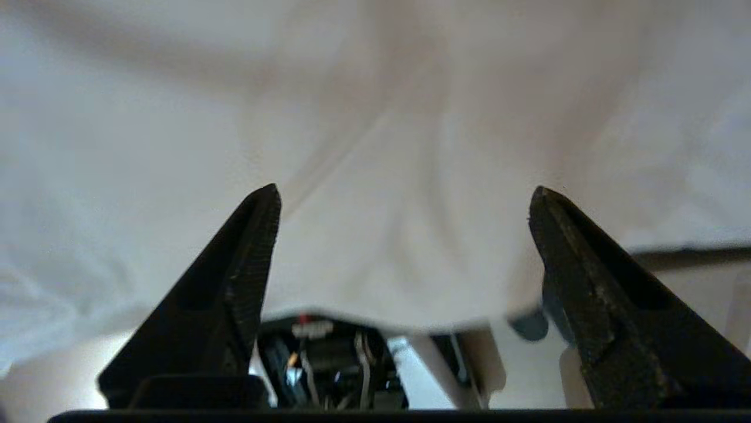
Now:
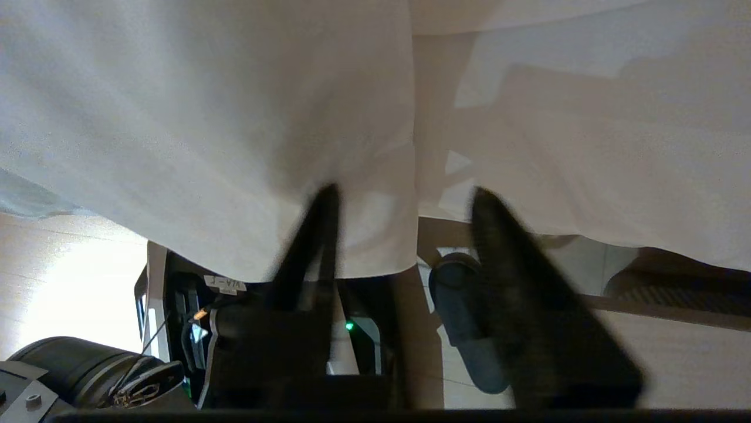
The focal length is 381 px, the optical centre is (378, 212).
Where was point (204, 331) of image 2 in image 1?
[298, 372]
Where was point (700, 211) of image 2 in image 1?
[673, 226]
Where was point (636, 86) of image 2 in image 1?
[633, 185]
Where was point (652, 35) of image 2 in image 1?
[636, 166]
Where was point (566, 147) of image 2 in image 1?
[604, 214]
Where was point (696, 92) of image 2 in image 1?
[660, 182]
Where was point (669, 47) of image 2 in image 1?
[644, 169]
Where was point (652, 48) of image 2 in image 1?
[637, 170]
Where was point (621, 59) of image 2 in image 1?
[624, 176]
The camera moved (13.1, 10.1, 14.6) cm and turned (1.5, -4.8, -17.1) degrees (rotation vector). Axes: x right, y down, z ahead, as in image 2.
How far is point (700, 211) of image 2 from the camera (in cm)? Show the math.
Same point in image 1: (673, 226)
Lens distortion: small
Corrected for the turn = (673, 226) rotated by (-1.5, 4.8, 17.1) degrees = (708, 335)
Disparity in y = 335 − 211 = 124 px
Pixels from centre = 335 − 212 = 123 px
Depth = (focal length × move down − pixels from centre × move ahead) / disparity = (381 × 10.1 − 123 × 14.6) / 124 = (3848.1 − 1795.8) / 124 = 2052.3 / 124 = 16.6 cm
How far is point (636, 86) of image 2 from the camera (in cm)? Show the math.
Same point in image 1: (633, 185)
Lens distortion: small
Corrected for the turn = (633, 185) rotated by (-1.5, 4.8, 17.1) degrees = (677, 279)
Disparity in y = 279 − 86 = 193 px
Pixels from centre = 279 − 212 = 67 px
Depth = (focal length × move down − pixels from centre × move ahead) / disparity = (381 × 10.1 − 67 × 14.6) / 193 = (3848.1 − 978.2) / 193 = 2869.9 / 193 = 14.9 cm
